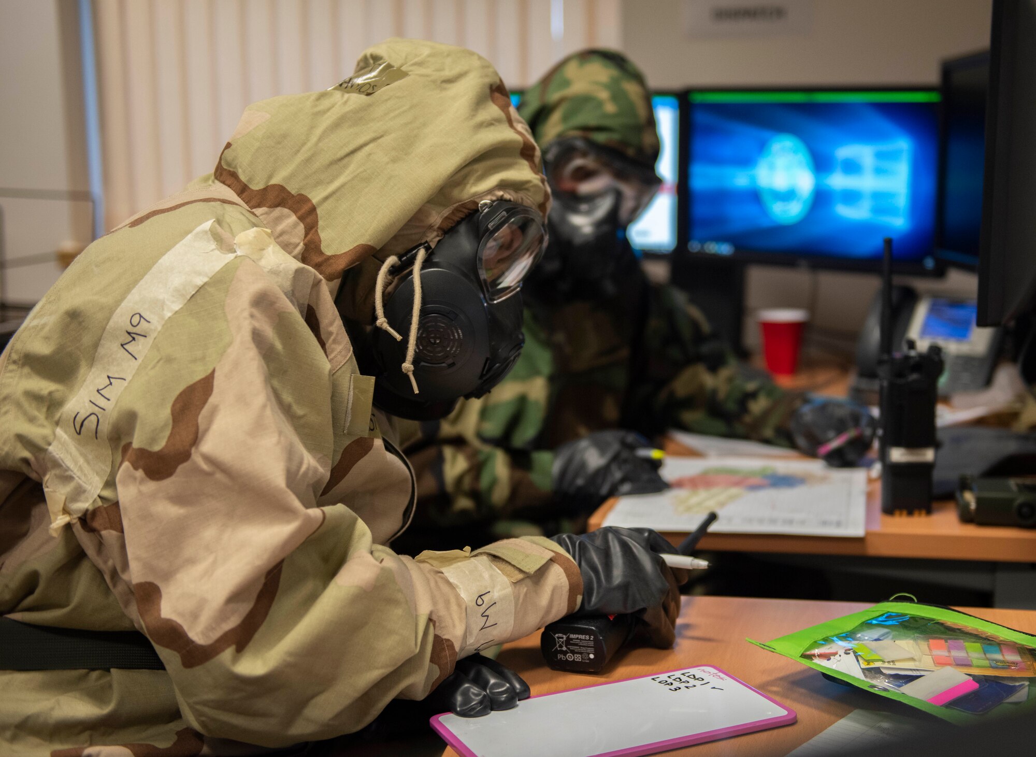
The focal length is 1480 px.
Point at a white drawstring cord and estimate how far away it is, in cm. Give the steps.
Location: (414, 318)
Edges: (413, 392), (421, 247)
Size in pixels = √((421 - 413)² + (392 - 247)²) = 145 px
Real size ≈ 13.8 cm
Distance = focal length · real size / size in pixels = 1480 · 13.8 / 145 = 140.9 cm
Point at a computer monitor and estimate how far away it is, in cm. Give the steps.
Location: (814, 176)
Edges: (688, 172), (934, 181)
Size in pixels = √((934 - 688)² + (181 - 172)²) = 246 px
Real size ≈ 44.9 cm
Distance = focal length · real size / size in pixels = 1480 · 44.9 / 246 = 270.1 cm
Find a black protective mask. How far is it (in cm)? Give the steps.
Location: (454, 314)
Edges: (389, 412), (524, 206)
Size in pixels = √((524 - 389)² + (412 - 206)²) = 246 px
Real size ≈ 24.2 cm
Distance = focal length · real size / size in pixels = 1480 · 24.2 / 246 = 145.6 cm
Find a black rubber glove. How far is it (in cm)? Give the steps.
Location: (450, 696)
Edges: (353, 737), (517, 675)
Size in pixels = √((517 - 353)² + (737 - 675)²) = 175 px
Real size ≈ 15.4 cm
Distance = focal length · real size / size in pixels = 1480 · 15.4 / 175 = 130.2 cm
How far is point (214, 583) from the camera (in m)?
1.16
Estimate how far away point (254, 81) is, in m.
3.47
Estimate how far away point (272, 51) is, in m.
3.44
